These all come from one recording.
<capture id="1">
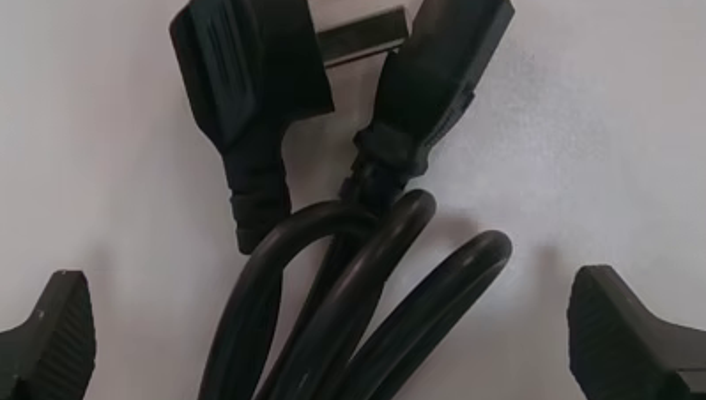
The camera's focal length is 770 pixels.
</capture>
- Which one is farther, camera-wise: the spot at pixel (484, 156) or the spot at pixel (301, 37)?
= spot at pixel (484, 156)
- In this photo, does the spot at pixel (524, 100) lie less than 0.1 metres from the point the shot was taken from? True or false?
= false
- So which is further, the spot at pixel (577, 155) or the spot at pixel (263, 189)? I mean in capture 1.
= spot at pixel (577, 155)
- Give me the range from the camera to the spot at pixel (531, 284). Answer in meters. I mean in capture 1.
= 0.198
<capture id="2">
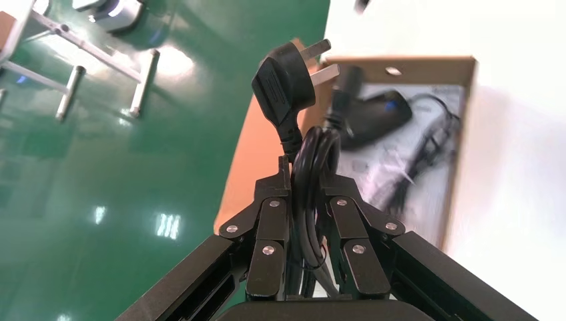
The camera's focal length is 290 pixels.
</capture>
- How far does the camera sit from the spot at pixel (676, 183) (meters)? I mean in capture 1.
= 0.200
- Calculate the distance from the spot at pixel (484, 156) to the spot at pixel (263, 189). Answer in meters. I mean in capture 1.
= 0.059
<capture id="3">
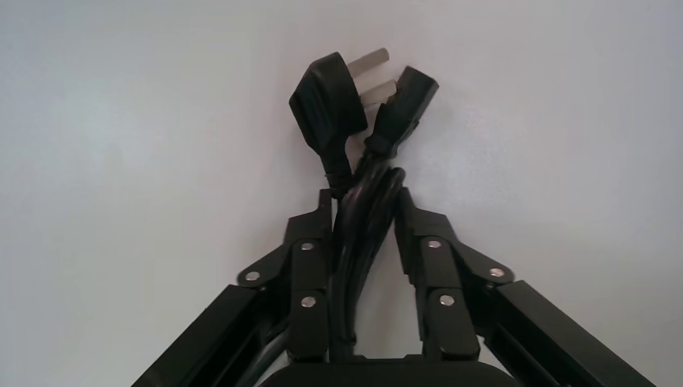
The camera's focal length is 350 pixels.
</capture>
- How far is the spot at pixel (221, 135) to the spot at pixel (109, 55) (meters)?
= 0.075
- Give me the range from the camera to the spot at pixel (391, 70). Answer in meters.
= 0.185
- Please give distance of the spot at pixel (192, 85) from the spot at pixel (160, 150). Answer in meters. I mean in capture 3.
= 0.041
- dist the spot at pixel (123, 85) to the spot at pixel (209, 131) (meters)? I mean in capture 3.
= 0.054
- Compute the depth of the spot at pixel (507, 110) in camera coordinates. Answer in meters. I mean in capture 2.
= 0.350
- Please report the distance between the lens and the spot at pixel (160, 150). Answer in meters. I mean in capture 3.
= 0.196
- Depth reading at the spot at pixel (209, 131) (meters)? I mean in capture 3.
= 0.194
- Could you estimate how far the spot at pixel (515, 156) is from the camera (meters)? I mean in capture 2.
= 0.337
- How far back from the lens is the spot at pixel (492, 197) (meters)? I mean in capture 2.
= 0.338
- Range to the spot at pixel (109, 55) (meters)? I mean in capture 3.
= 0.191
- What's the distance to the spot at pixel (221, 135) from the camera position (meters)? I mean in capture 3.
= 0.194
